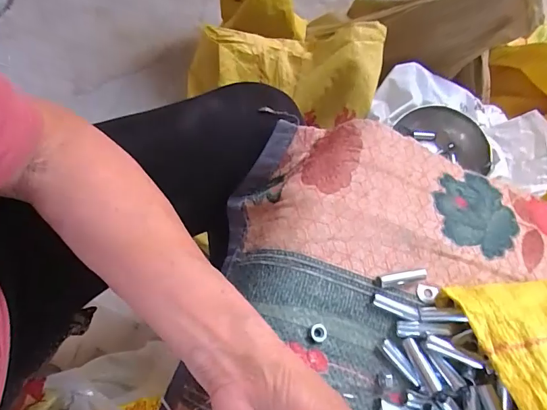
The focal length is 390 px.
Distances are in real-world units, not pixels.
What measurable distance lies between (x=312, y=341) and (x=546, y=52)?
0.854 metres

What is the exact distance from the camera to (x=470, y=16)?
2.099 feet

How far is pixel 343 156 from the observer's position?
37.0 cm

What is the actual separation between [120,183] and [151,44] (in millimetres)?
753

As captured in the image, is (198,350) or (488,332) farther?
(488,332)

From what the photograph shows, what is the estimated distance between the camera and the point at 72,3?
88.4 centimetres

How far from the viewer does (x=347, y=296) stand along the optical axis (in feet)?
1.073

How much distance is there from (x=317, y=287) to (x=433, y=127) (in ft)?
1.353

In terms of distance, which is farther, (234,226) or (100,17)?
(100,17)

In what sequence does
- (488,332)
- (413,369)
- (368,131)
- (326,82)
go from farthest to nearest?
(326,82), (368,131), (413,369), (488,332)

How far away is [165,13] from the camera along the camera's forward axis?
1.018 m

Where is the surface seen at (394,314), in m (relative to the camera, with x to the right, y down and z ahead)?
(0.101, 0.091, 0.326)

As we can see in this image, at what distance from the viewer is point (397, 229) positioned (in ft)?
1.141

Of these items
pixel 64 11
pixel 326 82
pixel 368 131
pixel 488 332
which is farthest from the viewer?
pixel 64 11

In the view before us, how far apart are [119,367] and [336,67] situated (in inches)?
22.50

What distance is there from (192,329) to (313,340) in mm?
103

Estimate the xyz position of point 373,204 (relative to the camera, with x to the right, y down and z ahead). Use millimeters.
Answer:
(89, 0, 350)

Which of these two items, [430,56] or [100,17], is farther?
[100,17]

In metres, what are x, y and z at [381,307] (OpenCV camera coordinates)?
(0.089, 0.084, 0.324)

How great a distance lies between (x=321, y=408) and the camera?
0.744ft

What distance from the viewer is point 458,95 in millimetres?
670

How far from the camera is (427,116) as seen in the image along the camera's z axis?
595 millimetres

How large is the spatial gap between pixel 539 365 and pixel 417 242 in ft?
0.405
